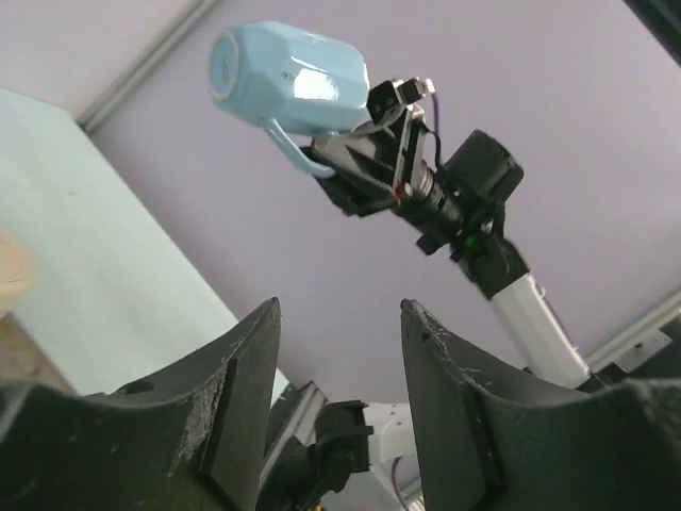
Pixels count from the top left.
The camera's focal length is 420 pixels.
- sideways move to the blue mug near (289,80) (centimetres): left 3.6
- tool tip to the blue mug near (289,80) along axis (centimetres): 20.5
